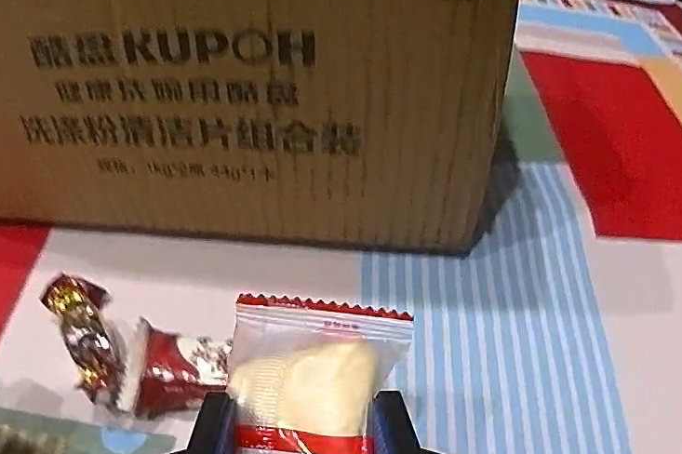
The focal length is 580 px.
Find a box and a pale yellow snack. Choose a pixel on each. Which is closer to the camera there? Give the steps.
Box: pixel (248, 34), depth ~ 16.6 cm
Pale yellow snack: pixel (321, 387), depth ~ 11.9 cm
Compare the depths: 11.9 < 16.6
Closer to the camera: pale yellow snack
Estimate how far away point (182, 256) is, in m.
0.236
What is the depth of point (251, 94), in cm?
18.2
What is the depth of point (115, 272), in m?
0.231
